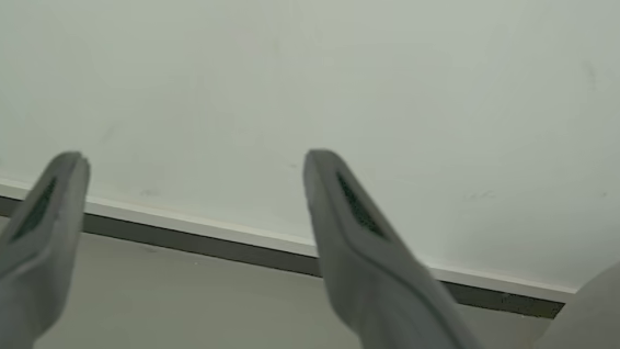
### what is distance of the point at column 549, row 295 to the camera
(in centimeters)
103.6 cm

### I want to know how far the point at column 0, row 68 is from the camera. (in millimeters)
655 mm

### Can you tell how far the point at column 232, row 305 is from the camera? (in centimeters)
81.8 cm

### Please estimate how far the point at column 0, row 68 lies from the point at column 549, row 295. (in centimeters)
96.5 cm

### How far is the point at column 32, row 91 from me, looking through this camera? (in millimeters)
681 mm

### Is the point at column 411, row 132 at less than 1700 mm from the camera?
yes

